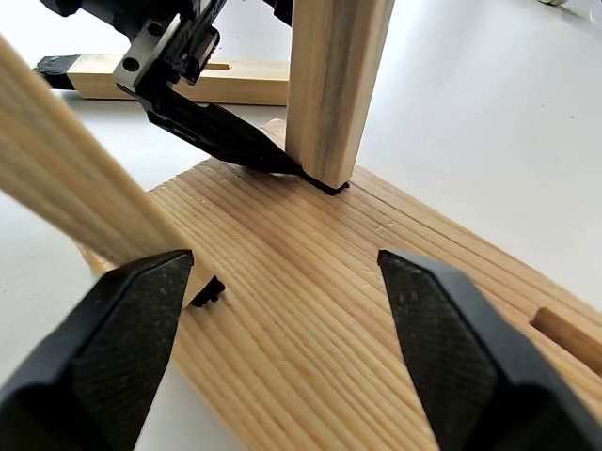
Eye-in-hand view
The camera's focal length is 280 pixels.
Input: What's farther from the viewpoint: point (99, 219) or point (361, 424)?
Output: point (361, 424)
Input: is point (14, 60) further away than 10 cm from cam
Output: no
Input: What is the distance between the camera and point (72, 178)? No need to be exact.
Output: 7 cm
